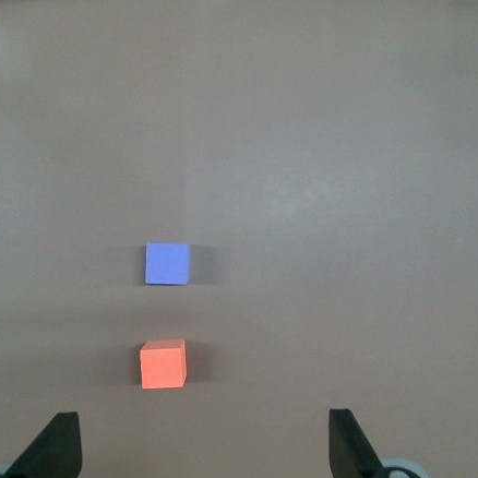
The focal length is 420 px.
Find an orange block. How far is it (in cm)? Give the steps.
Location: (163, 357)
Edge pixels: (141, 365), (185, 363)
Span in the image = √((185 - 141)² + (365 - 363)²) = 44 px
Actual span ≈ 6.7 cm
Distance from the camera = focal length · actual span / span in the image = 420 · 6.7 / 44 = 64.0 cm
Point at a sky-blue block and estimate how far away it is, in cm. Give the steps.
Location: (166, 259)
Edge pixels: (146, 264), (189, 264)
Span in the image = 189 - 146 = 43 px
Actual span ≈ 6.4 cm
Distance from the camera = focal length · actual span / span in the image = 420 · 6.4 / 43 = 62.5 cm
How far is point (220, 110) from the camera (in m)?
0.68
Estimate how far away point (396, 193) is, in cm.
68.8
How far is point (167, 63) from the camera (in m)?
0.67
